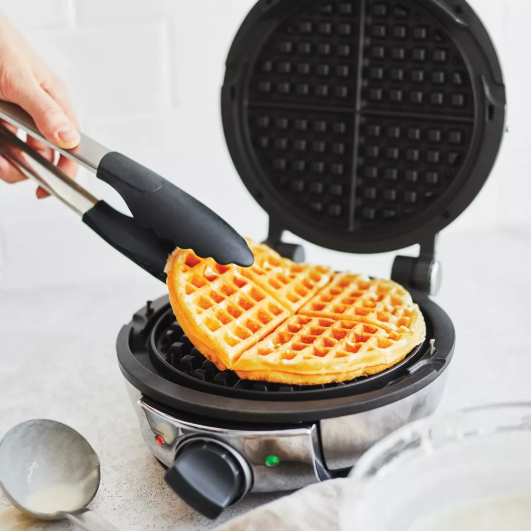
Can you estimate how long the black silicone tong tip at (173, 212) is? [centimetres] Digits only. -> 12.1
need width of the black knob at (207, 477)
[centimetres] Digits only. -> 4.4
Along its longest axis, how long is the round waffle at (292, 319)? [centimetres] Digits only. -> 17.4
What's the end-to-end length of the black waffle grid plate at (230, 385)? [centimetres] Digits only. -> 16.6
